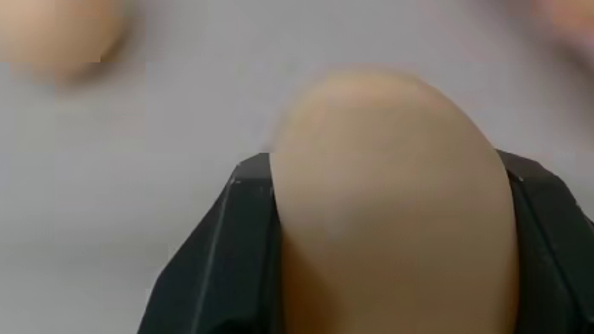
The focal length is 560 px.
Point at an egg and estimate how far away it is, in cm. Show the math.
Position in the image: (391, 186)
Edges: (284, 246), (513, 224)
Size in the image = √((513 - 284)² + (246 - 224)²) = 230 px
True size ≈ 3.0 cm
Distance from the camera = focal length × true size / size in the image = 560 × 3.0 / 230 = 7.3 cm
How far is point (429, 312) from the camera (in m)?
0.071
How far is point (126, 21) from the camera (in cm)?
17.0
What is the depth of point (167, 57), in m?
0.165
